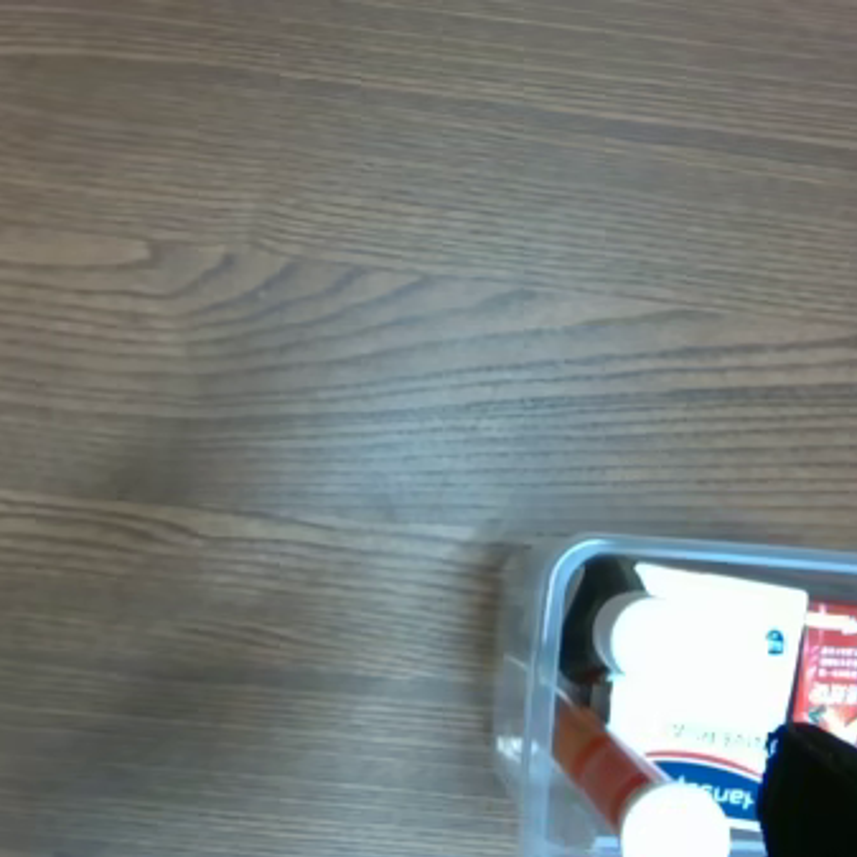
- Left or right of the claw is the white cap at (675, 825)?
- right
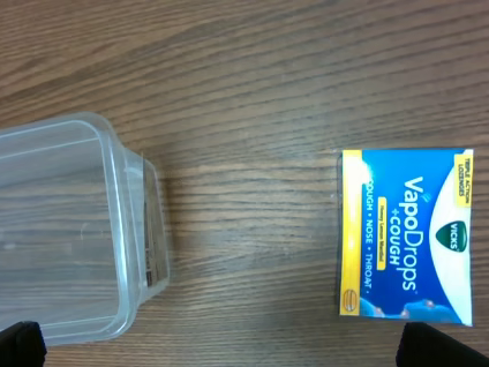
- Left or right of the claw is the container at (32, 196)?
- left
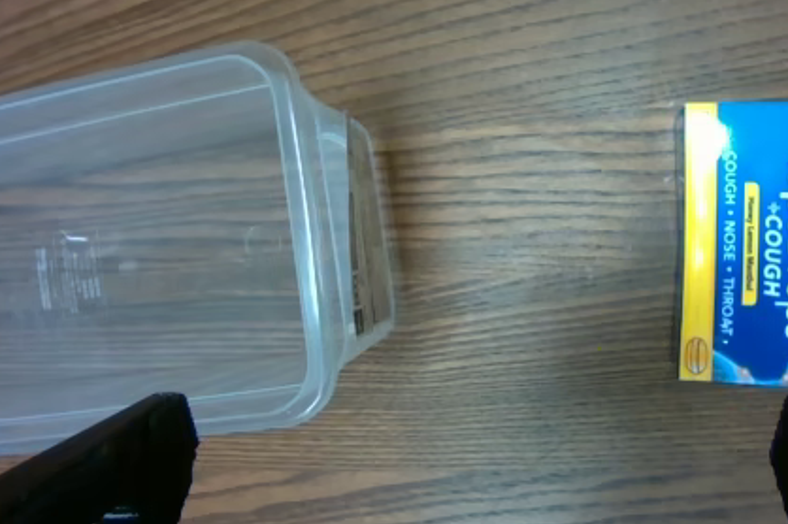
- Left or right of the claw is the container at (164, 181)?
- left
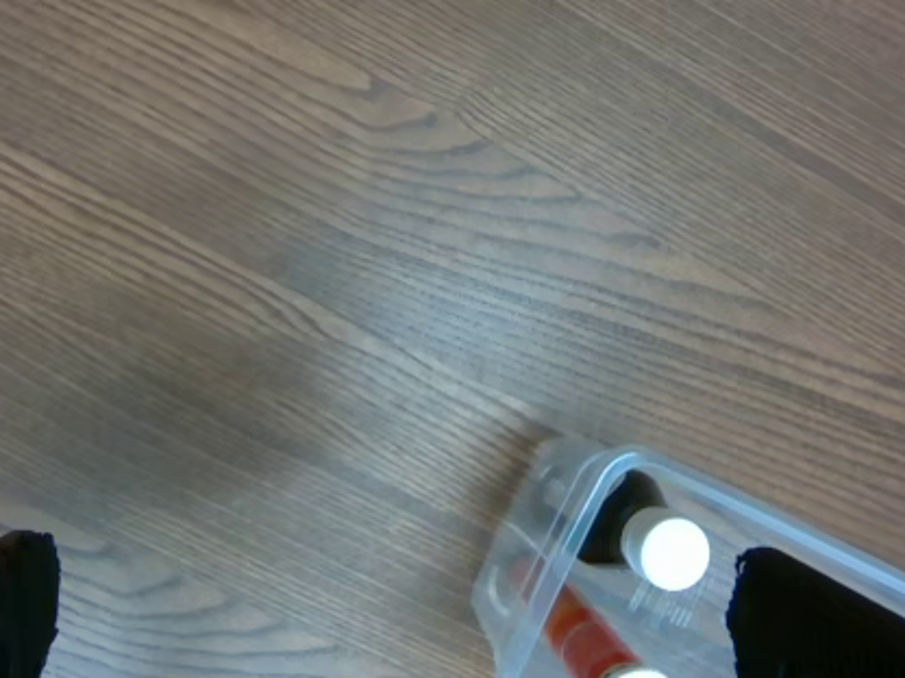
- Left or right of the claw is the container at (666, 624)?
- right
